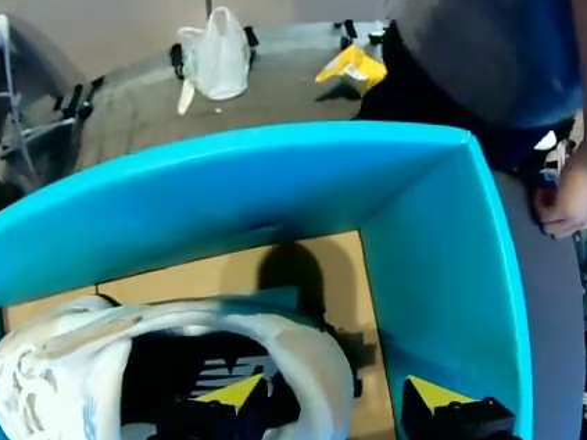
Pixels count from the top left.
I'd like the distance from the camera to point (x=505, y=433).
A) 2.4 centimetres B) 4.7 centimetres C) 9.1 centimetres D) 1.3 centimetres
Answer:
B
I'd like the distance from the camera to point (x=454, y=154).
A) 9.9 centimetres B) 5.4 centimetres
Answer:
A
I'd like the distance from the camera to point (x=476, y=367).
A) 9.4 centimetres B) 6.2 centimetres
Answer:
A
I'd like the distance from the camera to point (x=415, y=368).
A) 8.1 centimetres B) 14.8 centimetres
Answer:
B
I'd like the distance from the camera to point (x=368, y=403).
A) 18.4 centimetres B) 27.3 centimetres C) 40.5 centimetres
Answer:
A
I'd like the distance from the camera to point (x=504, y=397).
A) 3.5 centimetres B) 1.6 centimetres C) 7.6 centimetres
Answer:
C
